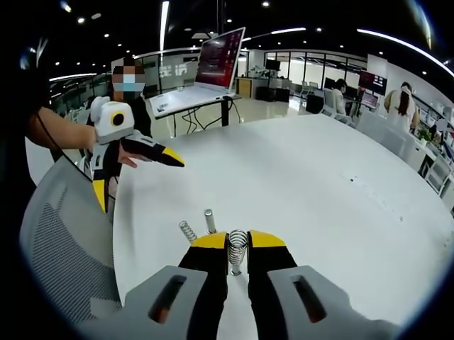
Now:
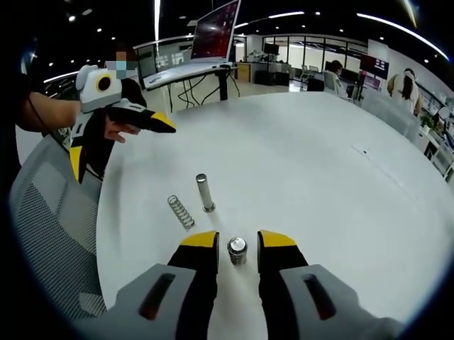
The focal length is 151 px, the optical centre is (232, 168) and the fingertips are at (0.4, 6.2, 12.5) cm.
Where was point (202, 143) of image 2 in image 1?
[206, 173]
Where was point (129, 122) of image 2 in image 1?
[141, 153]
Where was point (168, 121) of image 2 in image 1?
[178, 157]
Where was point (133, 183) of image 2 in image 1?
[145, 206]
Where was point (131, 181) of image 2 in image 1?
[142, 204]
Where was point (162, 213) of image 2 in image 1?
[174, 234]
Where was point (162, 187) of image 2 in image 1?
[172, 211]
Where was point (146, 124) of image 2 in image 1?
[157, 157]
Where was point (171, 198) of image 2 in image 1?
[182, 223]
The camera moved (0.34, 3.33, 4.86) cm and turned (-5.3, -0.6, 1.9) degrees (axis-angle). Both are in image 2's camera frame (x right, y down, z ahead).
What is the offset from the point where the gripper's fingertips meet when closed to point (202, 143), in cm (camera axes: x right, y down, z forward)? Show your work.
In image 1: (206, 173)
Lens distortion: small
With the camera's turn undone = (206, 173) rotated by (5.3, 0.6, -1.9) degrees = (208, 160)
Disparity in y = 160 - 143 = 17 px
Pixels from centre = 160 - 168 = -8 px
Depth = (focal length · move down - pixels from centre · move ahead) / disparity = (151 · 3.33 - (-8) · 4.86) / 17 = (502.83 - (-38.88)) / 17 = 541.71 / 17 = 31.9 cm
Right of the camera ≈ -6.6 cm
Down from the camera ≈ -5.5 cm
From the fingertips = (right, down, depth) - fingertips = (-6.6, -5.5, 31.9) - (0.4, 6.2, 12.5) = (-7.0, -11.7, 19.4) cm
Between the fingers? no
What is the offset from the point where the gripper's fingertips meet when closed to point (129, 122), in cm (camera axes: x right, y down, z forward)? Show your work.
In image 1: (141, 153)
Lens distortion: too large to triangulate
Depth by eye ≈ 19.8 cm
Right of the camera ≈ -17.2 cm
Down from the camera ≈ -7.7 cm
From the fingertips = (right, down, depth) - fingertips = (-17.2, -7.7, 19.8) - (0.4, 6.2, 12.5) = (-17.6, -13.9, 7.3) cm
Between the fingers? no
